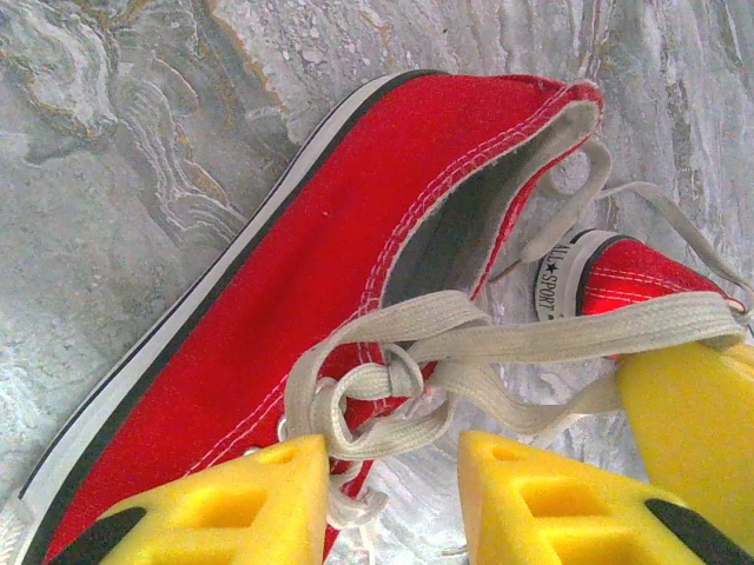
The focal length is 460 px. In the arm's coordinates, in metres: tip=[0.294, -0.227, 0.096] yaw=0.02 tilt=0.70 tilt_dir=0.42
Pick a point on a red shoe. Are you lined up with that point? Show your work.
Red shoe: pixel (342, 213)
Spot straight below the gripper: (346, 426)
Offset right in the picture ≈ 0.016 m
Offset up in the picture ≈ 0.047 m
Picture right, in the arm's axes = (cos(yaw), sin(yaw)) = (cos(0.02), sin(0.02)) = (1.000, 0.020)
Picture up, in the arm's axes = (-sin(yaw), cos(yaw)) = (-0.020, 1.000)
Move = offset right × picture right + offset up × picture up = 0.016 × (1.000, 0.020) + 0.047 × (-0.020, 1.000) = (0.015, 0.047) m
Target = tip + move = (0.294, -0.227) + (0.015, 0.047) = (0.309, -0.180) m
Length of the move = √(0.015² + 0.047²) = 0.049 m
Lined up (within 0.02 m)? 0.049 ≥ 0.02, so no
